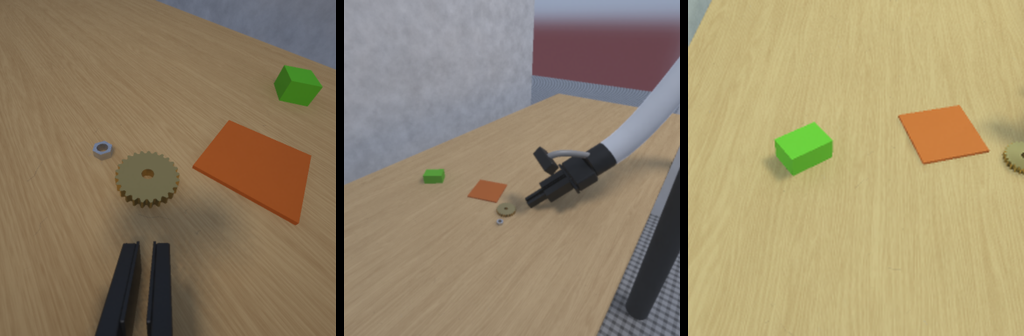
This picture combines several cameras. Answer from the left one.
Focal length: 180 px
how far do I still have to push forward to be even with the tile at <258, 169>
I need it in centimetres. 6.4
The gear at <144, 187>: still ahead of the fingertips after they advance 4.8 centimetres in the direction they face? no
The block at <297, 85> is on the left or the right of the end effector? right
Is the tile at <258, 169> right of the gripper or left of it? right
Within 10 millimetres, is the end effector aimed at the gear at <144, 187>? no
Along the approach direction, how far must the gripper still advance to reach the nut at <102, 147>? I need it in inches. 2.6
